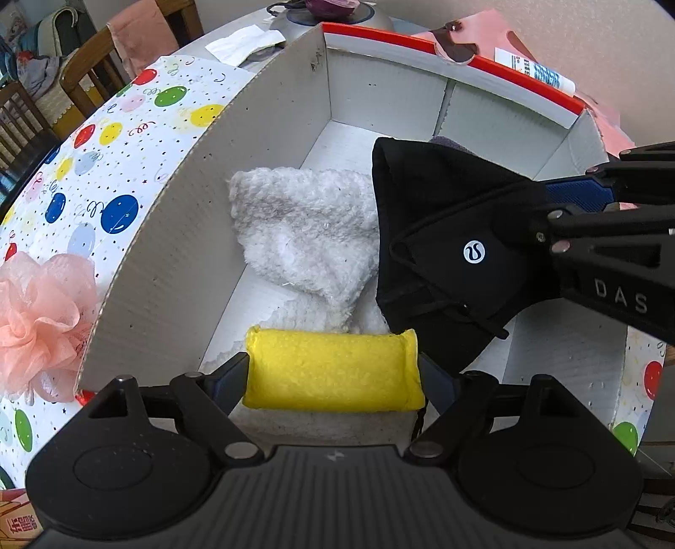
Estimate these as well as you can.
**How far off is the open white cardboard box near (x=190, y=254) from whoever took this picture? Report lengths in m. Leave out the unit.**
0.152

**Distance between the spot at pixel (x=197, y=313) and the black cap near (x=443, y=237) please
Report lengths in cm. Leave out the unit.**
14.4

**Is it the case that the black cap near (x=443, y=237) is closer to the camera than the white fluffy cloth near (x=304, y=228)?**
yes

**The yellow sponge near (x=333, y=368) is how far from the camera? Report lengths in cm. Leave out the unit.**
13.3

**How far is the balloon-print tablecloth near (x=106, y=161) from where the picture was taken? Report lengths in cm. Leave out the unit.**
27.4

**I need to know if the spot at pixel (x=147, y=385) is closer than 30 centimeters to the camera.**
yes

